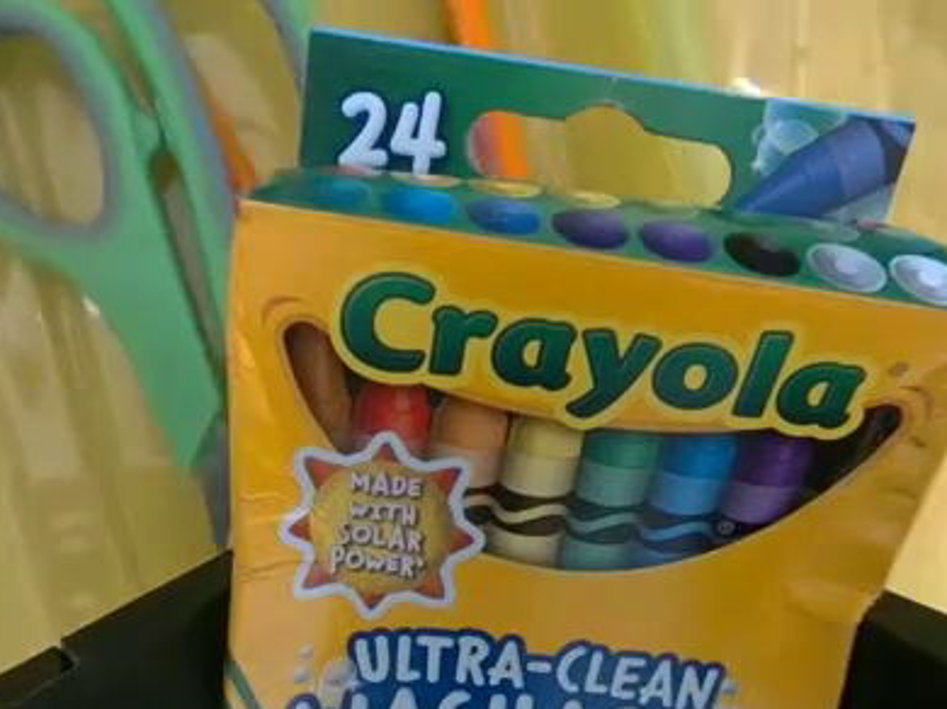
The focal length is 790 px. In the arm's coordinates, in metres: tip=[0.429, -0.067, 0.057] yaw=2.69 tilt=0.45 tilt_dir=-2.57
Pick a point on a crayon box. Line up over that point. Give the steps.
Crayon box: at (583, 559)
Going straight down, the gripper lands at: (520, 575)
Offset right in the picture ≈ -0.007 m, after correcting for the viewing angle (in raw pixels, the point is right of the landing spot)
Offset up in the picture ≈ 0.007 m
Picture right, in the arm's axes = (cos(yaw), sin(yaw)) = (cos(2.69), sin(2.69)) = (-0.900, 0.436)
Picture up, in the arm's axes = (-sin(yaw), cos(yaw)) = (-0.436, -0.900)
Move = offset right * picture right + offset up * picture up = -0.007 * (-0.900, 0.436) + 0.007 * (-0.436, -0.900) = (0.003, -0.009) m
New position = tip + move = (0.429, -0.067) + (0.003, -0.009) = (0.432, -0.076) m
Distance to move = sqrt(0.003^2 + (-0.009)^2) = 0.009 m
Lined up before the move (within 0.02 m)? 0.009 < 0.02, so yes
